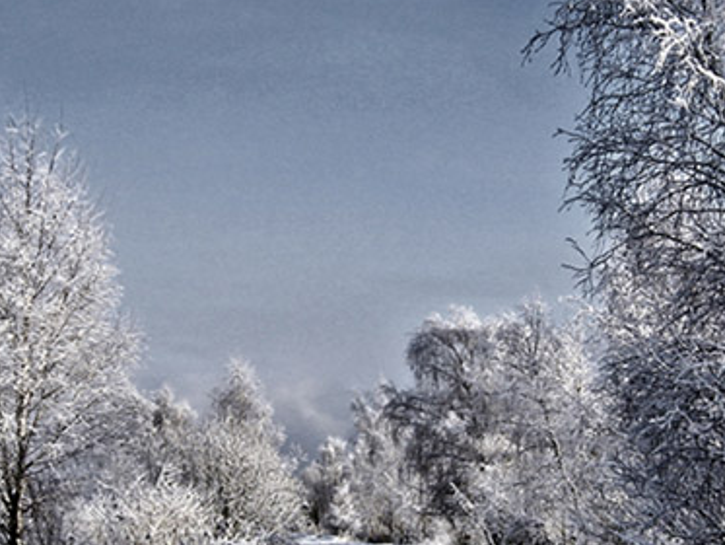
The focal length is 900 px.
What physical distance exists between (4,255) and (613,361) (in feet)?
34.7

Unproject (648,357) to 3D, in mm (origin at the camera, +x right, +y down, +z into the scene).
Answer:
(2934, 896, 9211)

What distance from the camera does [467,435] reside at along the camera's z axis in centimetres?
3749

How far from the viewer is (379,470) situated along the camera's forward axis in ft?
173

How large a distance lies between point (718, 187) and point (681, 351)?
1.84 meters

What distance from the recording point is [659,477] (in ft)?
30.6

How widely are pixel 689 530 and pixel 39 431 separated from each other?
10771mm

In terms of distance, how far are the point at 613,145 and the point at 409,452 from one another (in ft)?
101

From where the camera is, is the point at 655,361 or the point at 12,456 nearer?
the point at 655,361

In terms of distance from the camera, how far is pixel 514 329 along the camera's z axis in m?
33.8

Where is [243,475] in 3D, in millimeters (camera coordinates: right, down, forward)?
(-3830, 6594, 28324)

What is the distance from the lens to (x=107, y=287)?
1671 cm

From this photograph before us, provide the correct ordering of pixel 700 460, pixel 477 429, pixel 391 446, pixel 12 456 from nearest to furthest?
pixel 700 460 < pixel 12 456 < pixel 477 429 < pixel 391 446

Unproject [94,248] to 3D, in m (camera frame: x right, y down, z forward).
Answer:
(-4.91, -0.39, 16.55)

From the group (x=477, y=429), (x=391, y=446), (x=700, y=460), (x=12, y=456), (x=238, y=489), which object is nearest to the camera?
(x=700, y=460)

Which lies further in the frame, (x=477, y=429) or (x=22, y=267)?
(x=477, y=429)

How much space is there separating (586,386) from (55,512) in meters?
16.8

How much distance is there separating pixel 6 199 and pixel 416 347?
2733cm

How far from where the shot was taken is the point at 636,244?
9.74m

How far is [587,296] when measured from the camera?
10.2 meters

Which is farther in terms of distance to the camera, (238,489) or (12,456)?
(238,489)

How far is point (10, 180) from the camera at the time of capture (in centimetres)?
1625

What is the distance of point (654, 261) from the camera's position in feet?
31.5
